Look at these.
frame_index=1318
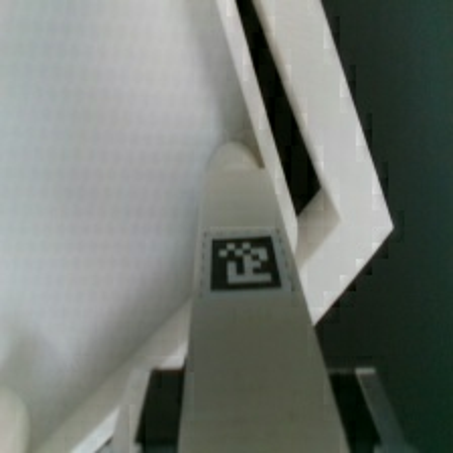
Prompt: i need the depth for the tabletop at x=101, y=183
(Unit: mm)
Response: 172

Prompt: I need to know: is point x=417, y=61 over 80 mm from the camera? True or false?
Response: True

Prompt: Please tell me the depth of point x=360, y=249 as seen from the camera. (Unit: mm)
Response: 161

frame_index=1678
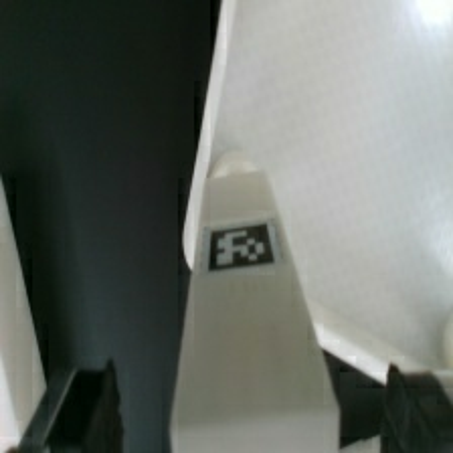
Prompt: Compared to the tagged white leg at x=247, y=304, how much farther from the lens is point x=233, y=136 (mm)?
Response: 102

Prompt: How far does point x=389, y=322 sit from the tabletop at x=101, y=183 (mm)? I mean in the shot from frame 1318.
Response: 180

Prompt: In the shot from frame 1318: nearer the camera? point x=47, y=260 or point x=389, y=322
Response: point x=47, y=260

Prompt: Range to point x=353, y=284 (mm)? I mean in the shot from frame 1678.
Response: 204

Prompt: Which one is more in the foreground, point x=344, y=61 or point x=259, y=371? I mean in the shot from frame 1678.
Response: point x=259, y=371

